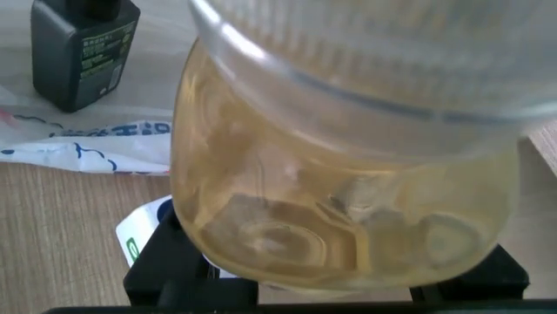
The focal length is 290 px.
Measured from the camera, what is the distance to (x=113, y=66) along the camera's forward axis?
258 millimetres

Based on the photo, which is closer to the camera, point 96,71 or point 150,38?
point 96,71

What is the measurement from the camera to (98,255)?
0.737 ft

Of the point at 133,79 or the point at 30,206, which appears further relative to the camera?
the point at 133,79

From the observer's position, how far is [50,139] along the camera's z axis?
20.1 cm

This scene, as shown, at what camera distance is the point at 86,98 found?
26.3cm

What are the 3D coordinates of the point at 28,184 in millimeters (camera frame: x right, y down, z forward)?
(-191, 23, 218)

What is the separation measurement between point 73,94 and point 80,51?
50 millimetres

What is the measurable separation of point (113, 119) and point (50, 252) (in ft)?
0.426

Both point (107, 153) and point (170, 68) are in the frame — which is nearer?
point (107, 153)

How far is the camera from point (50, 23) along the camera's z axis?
0.631 feet

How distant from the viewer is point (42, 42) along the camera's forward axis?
20.6 centimetres

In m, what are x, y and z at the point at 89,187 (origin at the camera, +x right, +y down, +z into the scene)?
(-0.160, 0.028, 0.242)

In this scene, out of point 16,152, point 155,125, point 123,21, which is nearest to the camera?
point 16,152

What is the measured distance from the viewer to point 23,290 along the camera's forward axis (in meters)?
0.191

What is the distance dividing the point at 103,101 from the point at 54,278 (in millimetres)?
166

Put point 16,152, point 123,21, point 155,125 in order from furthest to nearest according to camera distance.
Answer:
point 155,125 → point 123,21 → point 16,152

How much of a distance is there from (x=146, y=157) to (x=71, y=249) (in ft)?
0.288

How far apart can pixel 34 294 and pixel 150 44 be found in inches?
10.34

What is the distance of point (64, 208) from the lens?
0.740ft

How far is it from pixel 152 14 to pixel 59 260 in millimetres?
244

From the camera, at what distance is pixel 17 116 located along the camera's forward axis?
9.27 inches

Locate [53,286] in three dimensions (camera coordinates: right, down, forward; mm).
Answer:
(-158, 93, 201)
